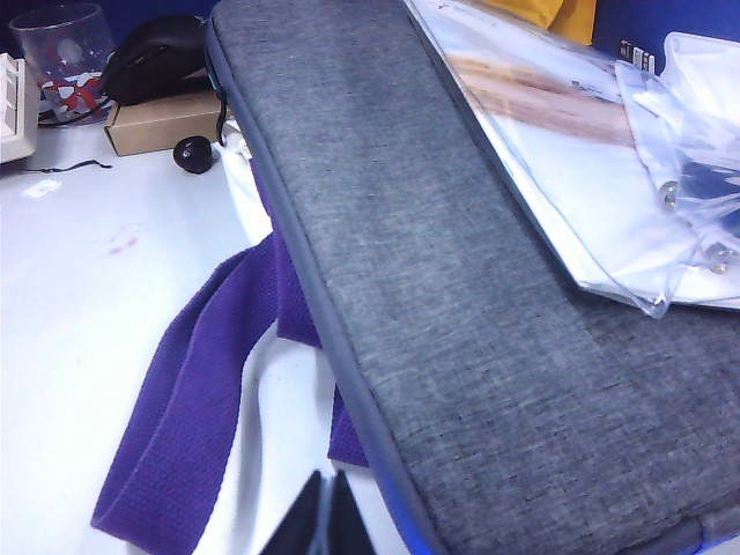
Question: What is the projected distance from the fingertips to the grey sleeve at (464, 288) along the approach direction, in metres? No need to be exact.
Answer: 0.09 m.

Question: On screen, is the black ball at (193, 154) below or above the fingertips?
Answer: Above.

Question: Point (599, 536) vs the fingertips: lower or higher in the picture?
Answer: Lower.

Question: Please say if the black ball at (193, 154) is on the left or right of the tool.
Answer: Left.

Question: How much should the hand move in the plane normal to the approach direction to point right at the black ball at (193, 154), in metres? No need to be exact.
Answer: Left by 0.14 m / down by 0.05 m.

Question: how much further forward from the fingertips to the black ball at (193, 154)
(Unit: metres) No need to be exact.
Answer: 0.34 m.

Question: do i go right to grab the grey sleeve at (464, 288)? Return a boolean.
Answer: True

